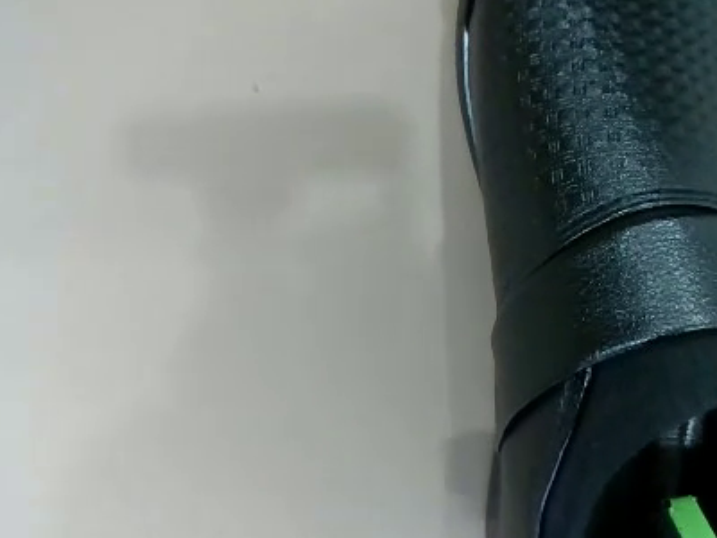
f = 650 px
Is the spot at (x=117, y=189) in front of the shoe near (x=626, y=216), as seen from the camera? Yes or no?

no

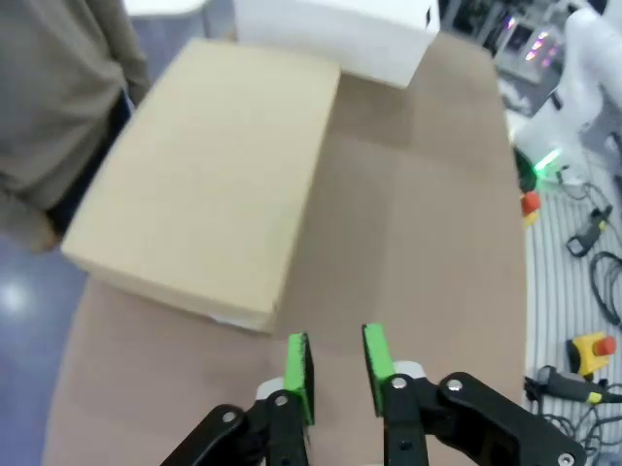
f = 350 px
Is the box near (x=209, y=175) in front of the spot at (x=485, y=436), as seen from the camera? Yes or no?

no

